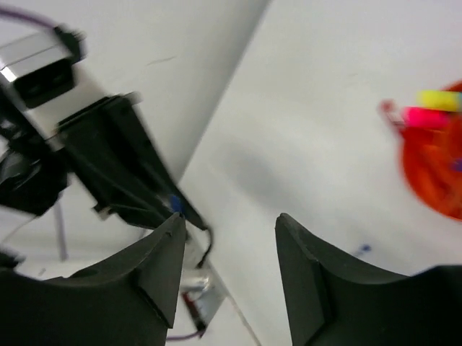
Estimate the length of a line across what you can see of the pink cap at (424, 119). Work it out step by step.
True size ≈ 1.9 cm
Opposite edges: (424, 126), (426, 108)
Apparent size = √((426 − 424)² + (126 − 108)²) = 18 px
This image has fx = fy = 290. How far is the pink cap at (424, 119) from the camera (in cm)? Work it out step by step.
Distance = focal length × true size ÷ apparent size = 290 × 1.9 ÷ 18 = 30.6 cm
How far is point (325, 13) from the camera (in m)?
0.556
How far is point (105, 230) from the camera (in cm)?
90.1
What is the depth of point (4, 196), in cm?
26.8
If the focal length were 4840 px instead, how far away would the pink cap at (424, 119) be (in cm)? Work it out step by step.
Distance = focal length × true size ÷ apparent size = 4840 × 1.9 ÷ 18 = 510.9 cm
